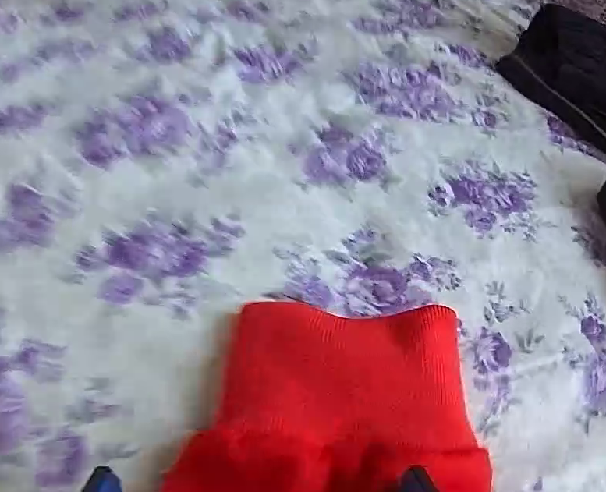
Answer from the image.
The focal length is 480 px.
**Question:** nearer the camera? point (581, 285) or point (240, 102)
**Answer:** point (581, 285)

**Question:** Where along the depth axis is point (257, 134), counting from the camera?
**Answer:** 9.6 inches

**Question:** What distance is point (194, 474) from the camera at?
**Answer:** 4.7 inches

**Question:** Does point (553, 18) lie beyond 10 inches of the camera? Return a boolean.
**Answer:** true

